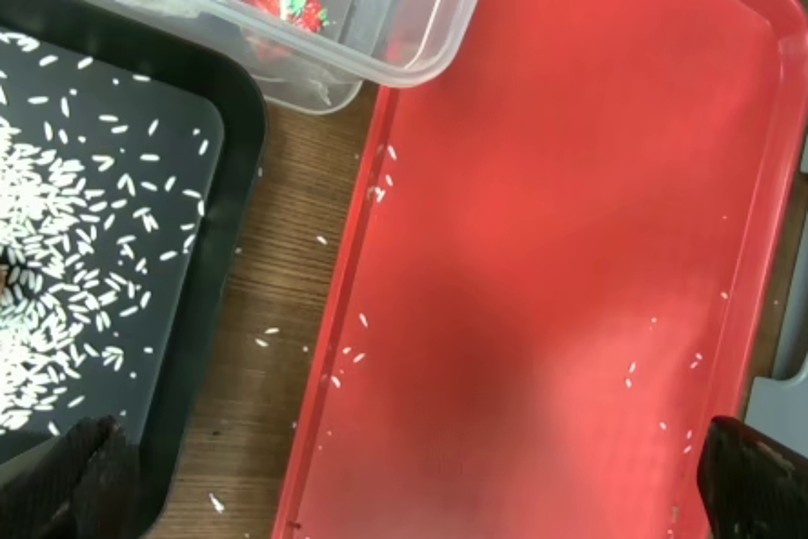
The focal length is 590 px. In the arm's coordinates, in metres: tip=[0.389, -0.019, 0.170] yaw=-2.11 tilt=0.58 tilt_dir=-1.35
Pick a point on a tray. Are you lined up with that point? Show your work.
Tray: at (575, 173)
Spot straight below the gripper: (238, 288)
Error right in the image ≈ 0.184 m
Error up in the image ≈ 0.054 m
Image right, in the arm's axes = (cos(yaw), sin(yaw)) = (cos(-2.11), sin(-2.11)) = (-0.513, -0.858)
Image up, in the arm's axes = (-sin(yaw), cos(yaw)) = (0.858, -0.513)
Move = error right * image right + error up * image up = 0.184 * (-0.513, -0.858) + 0.054 * (0.858, -0.513) = (-0.048, -0.186) m
Target = tip + move = (0.389, -0.019) + (-0.048, -0.186) = (0.341, -0.205) m
Length of the move = sqrt((-0.048)^2 + (-0.186)^2) = 0.192 m
Lined up (within 0.02 m)? 0.192 >= 0.02, so no
